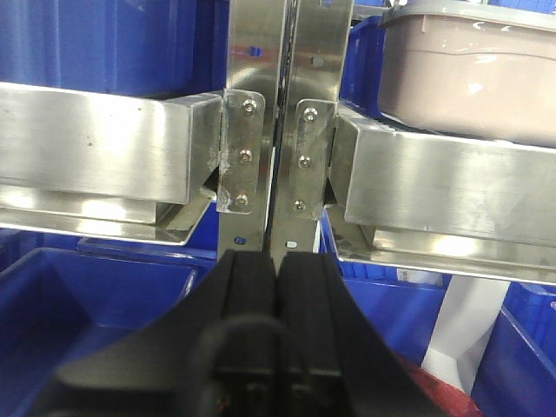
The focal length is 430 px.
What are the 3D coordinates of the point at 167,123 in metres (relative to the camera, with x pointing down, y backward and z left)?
(-0.041, -0.264, 0.062)

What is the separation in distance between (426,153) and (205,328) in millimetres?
238

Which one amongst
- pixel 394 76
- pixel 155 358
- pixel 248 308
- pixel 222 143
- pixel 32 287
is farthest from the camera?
pixel 32 287

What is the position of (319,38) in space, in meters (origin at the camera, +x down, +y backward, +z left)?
(-0.134, -0.377, -0.046)

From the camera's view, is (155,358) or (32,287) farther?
(32,287)

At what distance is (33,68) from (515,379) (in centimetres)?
94.7

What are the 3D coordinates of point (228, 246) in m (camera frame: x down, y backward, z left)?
(0.060, -0.451, 0.040)

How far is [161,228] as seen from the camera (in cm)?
34.6

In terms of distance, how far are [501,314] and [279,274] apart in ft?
3.03

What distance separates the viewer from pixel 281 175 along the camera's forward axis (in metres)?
0.40

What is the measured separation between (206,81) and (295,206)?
462 millimetres

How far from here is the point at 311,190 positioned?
1.338ft

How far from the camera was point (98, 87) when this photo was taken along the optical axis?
0.37 meters

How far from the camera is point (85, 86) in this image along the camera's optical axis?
1.172 ft

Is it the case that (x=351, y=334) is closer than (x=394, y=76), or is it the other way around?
(x=351, y=334)

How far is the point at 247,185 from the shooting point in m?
0.40

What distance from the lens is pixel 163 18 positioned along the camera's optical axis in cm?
52.2

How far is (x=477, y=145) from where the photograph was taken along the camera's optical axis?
0.28 metres

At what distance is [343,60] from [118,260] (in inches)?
26.38

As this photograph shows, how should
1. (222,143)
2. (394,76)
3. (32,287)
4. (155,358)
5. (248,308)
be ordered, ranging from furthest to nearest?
1. (32,287)
2. (394,76)
3. (222,143)
4. (248,308)
5. (155,358)

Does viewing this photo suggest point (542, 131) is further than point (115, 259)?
No

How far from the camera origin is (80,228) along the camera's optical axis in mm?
316

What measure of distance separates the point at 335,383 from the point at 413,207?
9.40 inches
